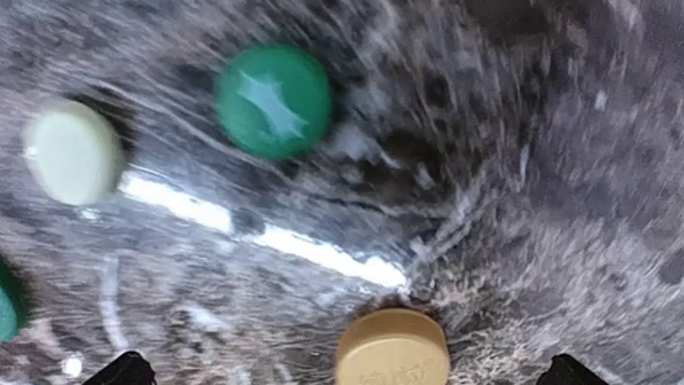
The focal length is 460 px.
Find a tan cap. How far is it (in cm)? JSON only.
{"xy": [393, 354], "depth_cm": 13.7}
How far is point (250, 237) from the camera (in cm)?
13.8
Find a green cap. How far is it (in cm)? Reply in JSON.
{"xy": [274, 96], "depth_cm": 11.2}
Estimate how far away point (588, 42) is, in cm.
12.0
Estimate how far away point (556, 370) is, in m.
0.087
